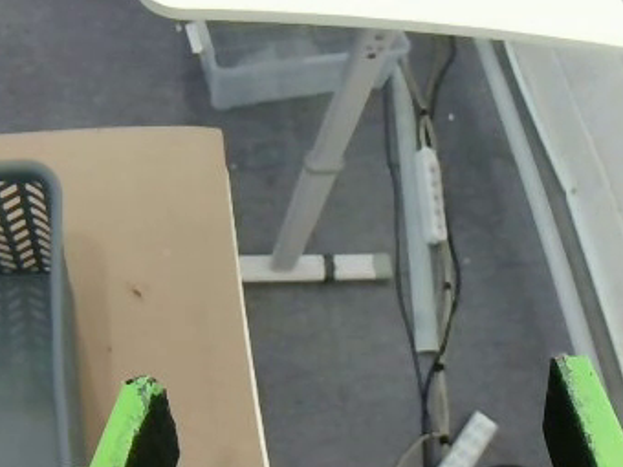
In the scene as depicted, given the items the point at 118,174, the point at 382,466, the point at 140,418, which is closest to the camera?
the point at 140,418

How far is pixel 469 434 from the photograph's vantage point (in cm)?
134.6

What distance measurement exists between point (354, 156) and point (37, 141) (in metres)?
1.240

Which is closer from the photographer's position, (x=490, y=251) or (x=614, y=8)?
(x=614, y=8)

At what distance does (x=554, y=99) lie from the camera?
67.00 inches

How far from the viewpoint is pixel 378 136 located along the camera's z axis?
1730mm

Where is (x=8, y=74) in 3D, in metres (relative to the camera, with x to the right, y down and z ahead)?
(-0.788, -0.407, 1.577)

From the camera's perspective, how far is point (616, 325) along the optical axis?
148.3cm

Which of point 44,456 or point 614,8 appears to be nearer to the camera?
point 44,456

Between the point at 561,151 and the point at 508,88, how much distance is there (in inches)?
11.25

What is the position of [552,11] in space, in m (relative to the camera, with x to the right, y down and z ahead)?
(0.276, -0.261, 0.715)

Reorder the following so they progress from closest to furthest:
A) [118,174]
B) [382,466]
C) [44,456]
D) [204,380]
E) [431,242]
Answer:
[44,456]
[204,380]
[118,174]
[382,466]
[431,242]

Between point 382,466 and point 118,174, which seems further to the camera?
point 382,466

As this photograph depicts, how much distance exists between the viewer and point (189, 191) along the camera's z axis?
50.3cm

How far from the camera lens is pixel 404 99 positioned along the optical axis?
177.3 cm

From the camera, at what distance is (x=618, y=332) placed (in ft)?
4.837

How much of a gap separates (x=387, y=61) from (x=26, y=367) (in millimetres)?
699

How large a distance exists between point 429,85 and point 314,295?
738 millimetres

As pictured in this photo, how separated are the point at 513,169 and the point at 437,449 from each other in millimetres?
802

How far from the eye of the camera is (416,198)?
1612 millimetres

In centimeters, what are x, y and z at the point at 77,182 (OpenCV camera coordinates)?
(-17.9, -3.9, 49.0)

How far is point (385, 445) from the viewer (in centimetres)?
134.1

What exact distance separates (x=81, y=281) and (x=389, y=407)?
41.03 inches
